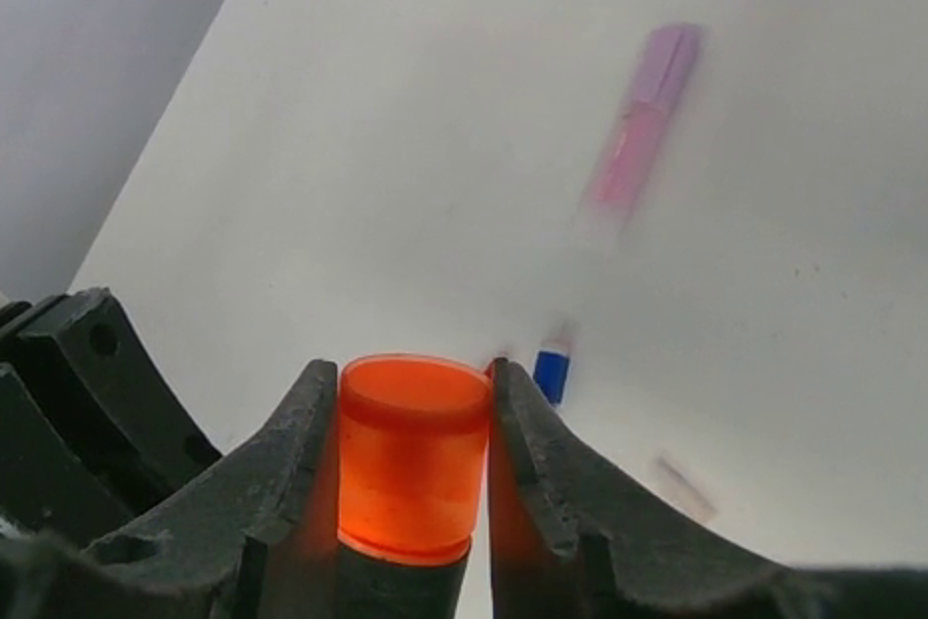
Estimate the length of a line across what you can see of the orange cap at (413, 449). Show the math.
True span ~ 3.6 cm
Opposite edges: (413, 356), (413, 564)
Span in pixels = 564 - 356 = 208 px
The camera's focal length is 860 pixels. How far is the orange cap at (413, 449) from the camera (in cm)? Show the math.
Depth = focal length * true span / span in pixels = 860 * 3.6 / 208 = 14.9 cm
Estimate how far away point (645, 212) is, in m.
0.420
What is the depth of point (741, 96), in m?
0.411
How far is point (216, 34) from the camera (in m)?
0.666
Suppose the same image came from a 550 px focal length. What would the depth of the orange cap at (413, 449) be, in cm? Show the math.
Depth = focal length * true span / span in pixels = 550 * 3.6 / 208 = 9.5 cm
